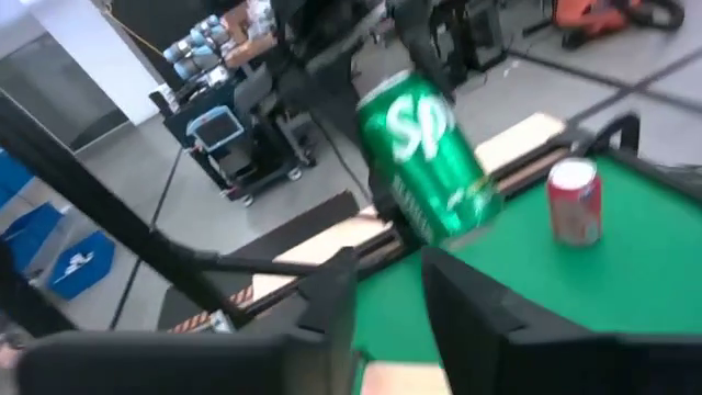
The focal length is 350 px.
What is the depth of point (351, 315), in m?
0.087
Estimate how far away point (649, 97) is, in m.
1.834
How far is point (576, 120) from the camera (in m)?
1.944
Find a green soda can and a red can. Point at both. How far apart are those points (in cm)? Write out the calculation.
Green soda can: at (446, 196), depth ~ 24.5 cm
Red can: at (574, 179), depth ~ 46.4 cm
Difference across the image ~ 23.0 cm
Depth difference = 46.4 - 24.5 = 21.9 cm
Straight-line distance = sqrt(difference across the image**2 + depth difference**2) = sqrt(23.0**2 + 21.9**2) = 31.8 cm
